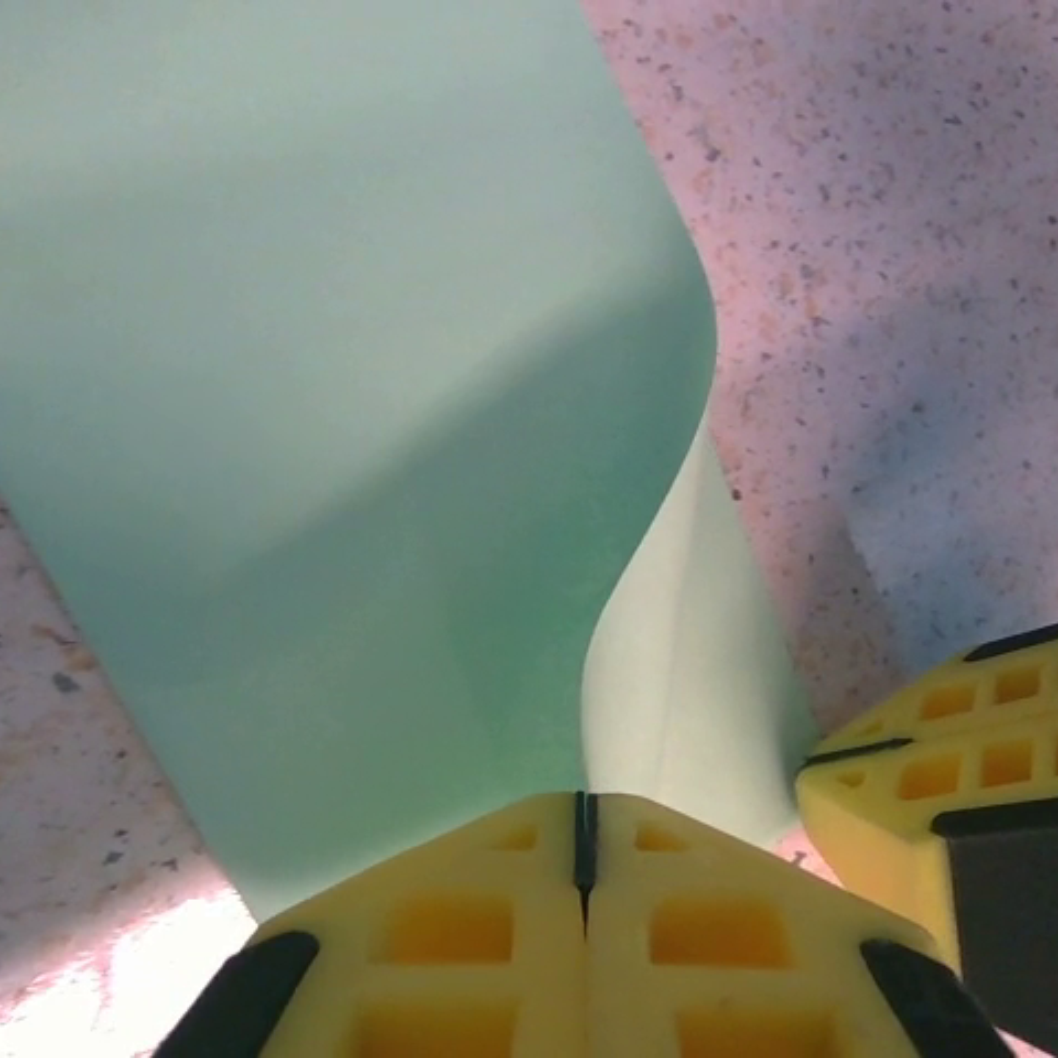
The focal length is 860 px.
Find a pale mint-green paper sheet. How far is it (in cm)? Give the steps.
Location: (303, 307)
Opposite edges: (3, 491), (712, 329)
Size in pixels = sqrt((712 - 3)**2 + (491 - 329)**2) = 727 px
Actual size ~ 10.8 cm
Distance = focal length * actual size / size in pixels = 860 * 10.8 / 727 = 12.8 cm
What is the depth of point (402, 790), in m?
0.125
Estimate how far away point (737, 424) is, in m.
0.153
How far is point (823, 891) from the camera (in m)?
0.069
